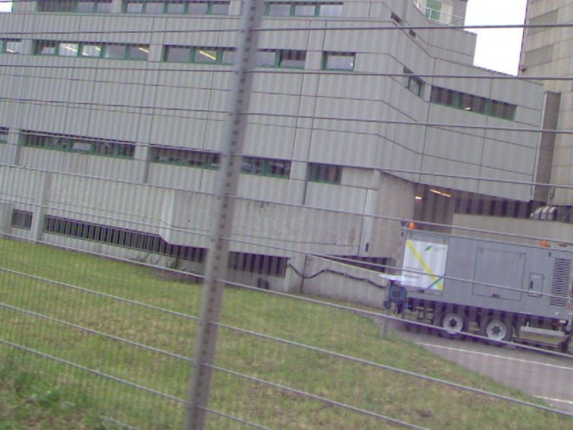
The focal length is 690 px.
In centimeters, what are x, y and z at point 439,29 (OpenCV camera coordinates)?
(64, -74, 284)

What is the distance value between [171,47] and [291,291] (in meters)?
13.3

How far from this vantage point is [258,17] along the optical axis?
3447 millimetres

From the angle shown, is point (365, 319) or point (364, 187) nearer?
point (365, 319)

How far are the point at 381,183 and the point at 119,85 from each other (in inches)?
489

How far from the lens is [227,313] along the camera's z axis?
1263cm

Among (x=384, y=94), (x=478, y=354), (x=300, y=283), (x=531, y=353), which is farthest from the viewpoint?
(x=384, y=94)

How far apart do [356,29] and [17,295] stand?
991 cm

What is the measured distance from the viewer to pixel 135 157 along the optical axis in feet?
97.8

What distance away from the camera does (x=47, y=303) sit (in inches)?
441

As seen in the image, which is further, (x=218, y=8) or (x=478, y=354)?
(x=478, y=354)

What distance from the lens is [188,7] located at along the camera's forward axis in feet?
12.0

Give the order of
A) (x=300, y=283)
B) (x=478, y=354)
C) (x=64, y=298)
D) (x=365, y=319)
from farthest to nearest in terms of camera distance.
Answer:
1. (x=300, y=283)
2. (x=365, y=319)
3. (x=478, y=354)
4. (x=64, y=298)

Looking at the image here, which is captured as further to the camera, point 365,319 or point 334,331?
point 365,319

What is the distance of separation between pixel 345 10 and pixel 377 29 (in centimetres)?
22

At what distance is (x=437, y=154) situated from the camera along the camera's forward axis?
28675 mm

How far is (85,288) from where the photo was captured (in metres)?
13.7

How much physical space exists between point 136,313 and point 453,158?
2044 centimetres

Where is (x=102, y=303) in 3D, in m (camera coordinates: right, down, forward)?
(-2.90, 1.38, 11.60)

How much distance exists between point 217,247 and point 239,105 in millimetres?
675

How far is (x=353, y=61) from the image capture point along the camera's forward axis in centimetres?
2548

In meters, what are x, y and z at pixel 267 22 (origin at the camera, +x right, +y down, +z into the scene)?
(-0.08, -0.89, 3.37)

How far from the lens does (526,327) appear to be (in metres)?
15.1
